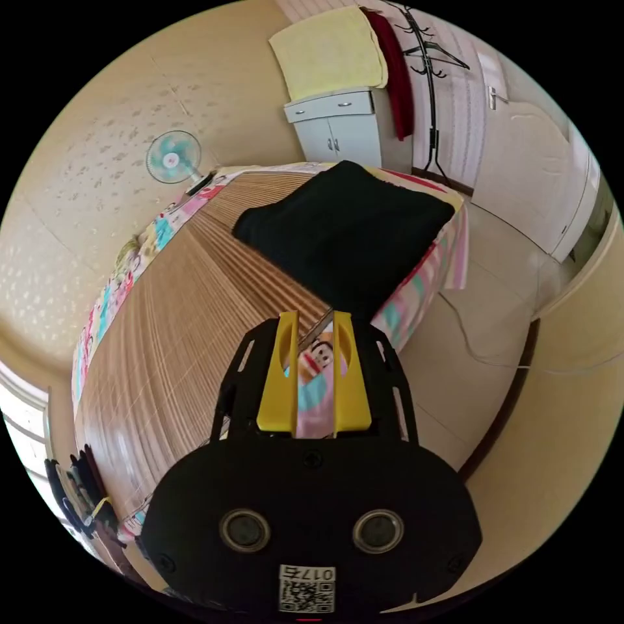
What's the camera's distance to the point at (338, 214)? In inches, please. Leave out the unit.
11.5
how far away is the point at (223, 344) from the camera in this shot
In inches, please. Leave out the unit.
10.9
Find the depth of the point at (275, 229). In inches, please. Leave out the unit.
12.8
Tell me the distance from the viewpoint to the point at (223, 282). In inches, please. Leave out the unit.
13.5
